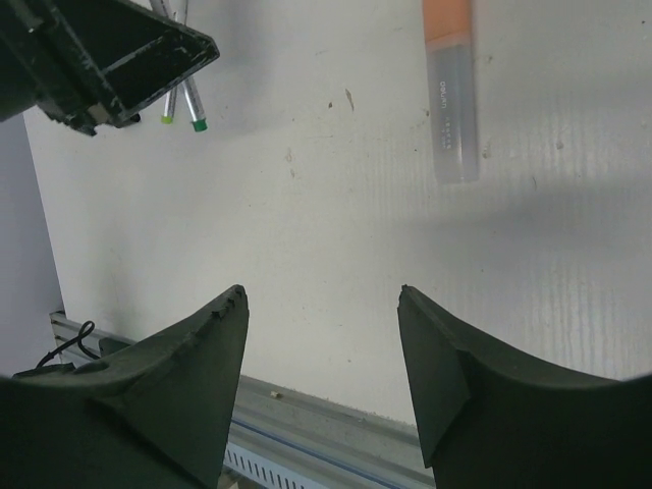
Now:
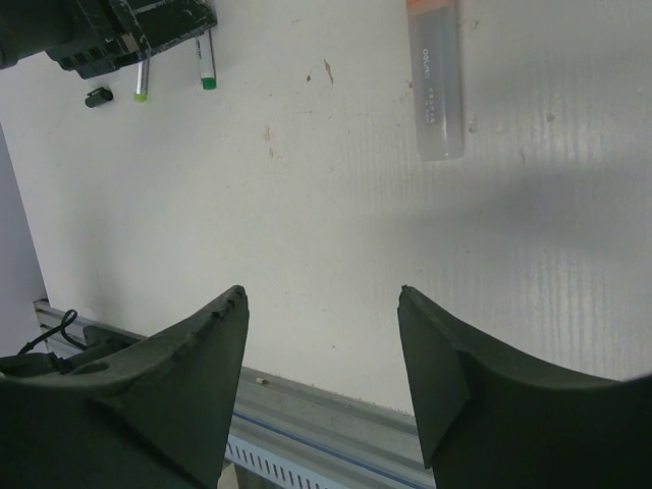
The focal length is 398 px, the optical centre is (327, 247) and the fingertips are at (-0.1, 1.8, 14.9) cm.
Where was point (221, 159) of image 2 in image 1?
[243, 179]
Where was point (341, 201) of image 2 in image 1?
[360, 220]
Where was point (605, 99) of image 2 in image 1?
[611, 130]
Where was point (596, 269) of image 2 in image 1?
[605, 289]
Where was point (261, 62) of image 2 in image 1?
[285, 90]
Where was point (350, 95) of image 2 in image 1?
[370, 121]
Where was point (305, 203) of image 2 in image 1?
[324, 221]
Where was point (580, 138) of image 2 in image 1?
[588, 165]
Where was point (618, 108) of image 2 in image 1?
[624, 139]
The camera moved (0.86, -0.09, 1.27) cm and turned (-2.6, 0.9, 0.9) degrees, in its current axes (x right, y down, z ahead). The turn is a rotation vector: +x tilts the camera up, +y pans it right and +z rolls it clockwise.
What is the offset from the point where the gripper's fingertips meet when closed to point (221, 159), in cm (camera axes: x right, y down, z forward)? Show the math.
Same point in image 1: (243, 179)
Lens distortion: small, but the shift is too small to rely on once the turn is undone
Depth ≈ 32.6 cm
Right of the camera = (x − centre x) × depth / focal length = (221 − 327) × 32.6 / 398 = -8.7 cm
Down from the camera = (y − centre y) × depth / focal length = (159 − 247) × 32.6 / 398 = -7.2 cm
From the fingertips = (right, down, depth) − fingertips = (-8.7, -7.2, 32.6) − (-0.1, 1.8, 14.9) = (-8.6, -9.0, 17.7) cm
Between the fingers? no
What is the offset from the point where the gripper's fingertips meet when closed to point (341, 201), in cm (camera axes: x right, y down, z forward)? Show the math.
Same point in image 1: (360, 220)
Lens distortion: small
Corrected for the turn = (360, 220) rotated by (2.6, -0.9, -0.9) degrees = (353, 201)
Shift in x = 353 − 341 = 12 px
Pixels from centre = 353 − 327 = 26 px
Depth = (focal length × move right − pixels from centre × move ahead) / shift = (398 × 0.86 − 26 × 1.27) / 12 = (342.28 − 33.02) / 12 = 309.26 / 12 = 25.8 cm
Right of the camera = (x − centre x) × depth / focal length = (341 − 327) × 25.8 / 398 = 0.9 cm
Down from the camera = (y − centre y) × depth / focal length = (201 − 247) × 25.8 / 398 = -3.0 cm
From the fingertips = (right, down, depth) − fingertips = (0.9, -3.0, 25.8) − (-0.1, 1.8, 14.9) = (1.0, -4.8, 10.9) cm
Between the fingers? no
